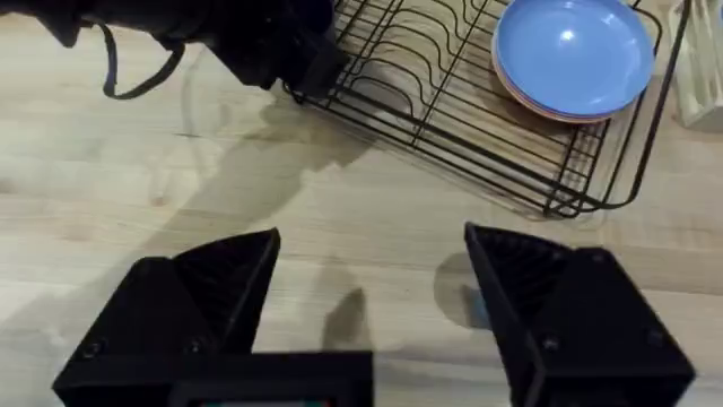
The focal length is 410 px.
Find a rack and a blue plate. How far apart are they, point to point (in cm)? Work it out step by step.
Rack: at (418, 91), depth ≈ 50.9 cm
Blue plate: at (576, 58), depth ≈ 49.0 cm
Offset across the image ≈ 18.8 cm
Depth offset = 50.9 - 49.0 = 1.9 cm
Distance = sqrt(offset across the image^2 + depth offset^2) = sqrt(18.8^2 + 1.9^2) = 18.9 cm
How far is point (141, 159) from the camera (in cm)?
47.5
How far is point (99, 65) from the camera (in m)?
0.521
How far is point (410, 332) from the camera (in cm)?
41.3
